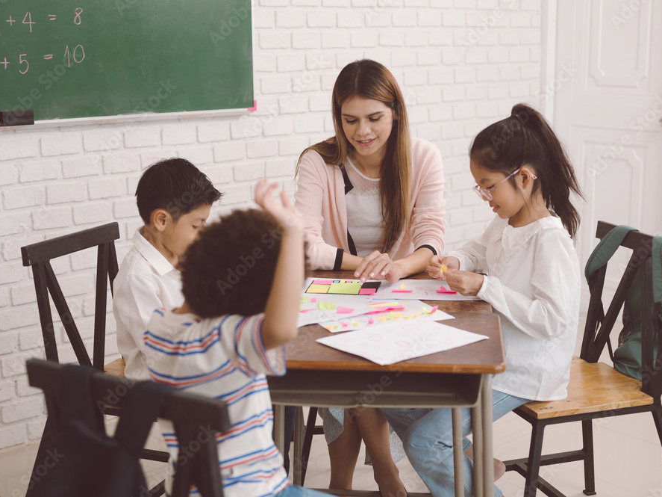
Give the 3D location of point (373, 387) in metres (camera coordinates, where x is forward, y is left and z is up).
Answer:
(1.53, -0.09, -0.29)

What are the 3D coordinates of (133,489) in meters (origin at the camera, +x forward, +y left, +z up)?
(0.95, 0.25, -0.31)

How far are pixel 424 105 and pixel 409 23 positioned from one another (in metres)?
0.40

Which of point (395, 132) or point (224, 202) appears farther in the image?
point (224, 202)

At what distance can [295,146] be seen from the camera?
3.23m

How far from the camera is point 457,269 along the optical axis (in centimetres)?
200

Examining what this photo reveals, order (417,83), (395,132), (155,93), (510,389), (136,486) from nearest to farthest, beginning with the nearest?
(136,486) < (510,389) < (395,132) < (155,93) < (417,83)

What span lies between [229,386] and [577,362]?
1264 millimetres

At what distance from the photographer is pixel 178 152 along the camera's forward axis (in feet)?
9.40

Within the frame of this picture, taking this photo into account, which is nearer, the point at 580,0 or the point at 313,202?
the point at 313,202

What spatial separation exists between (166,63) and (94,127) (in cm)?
37

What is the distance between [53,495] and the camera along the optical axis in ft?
3.19

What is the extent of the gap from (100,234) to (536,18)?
2926 mm

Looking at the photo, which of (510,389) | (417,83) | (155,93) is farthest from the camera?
(417,83)

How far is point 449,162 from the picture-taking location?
383cm

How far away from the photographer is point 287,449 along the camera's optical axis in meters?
2.17

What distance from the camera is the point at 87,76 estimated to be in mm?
2564

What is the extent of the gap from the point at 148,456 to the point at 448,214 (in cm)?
222

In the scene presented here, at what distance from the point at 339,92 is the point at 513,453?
1.34m

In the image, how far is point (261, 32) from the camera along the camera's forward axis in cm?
303

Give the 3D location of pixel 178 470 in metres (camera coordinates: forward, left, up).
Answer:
(1.02, 0.21, -0.31)

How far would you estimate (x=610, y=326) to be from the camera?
2033mm

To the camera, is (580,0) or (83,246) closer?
(83,246)
